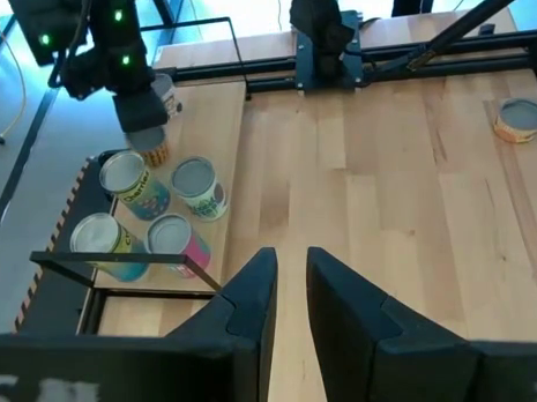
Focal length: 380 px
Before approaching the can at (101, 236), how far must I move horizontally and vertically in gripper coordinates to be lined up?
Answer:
Left by 212 millimetres; down by 159 millimetres
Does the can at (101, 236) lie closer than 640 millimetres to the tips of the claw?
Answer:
Yes
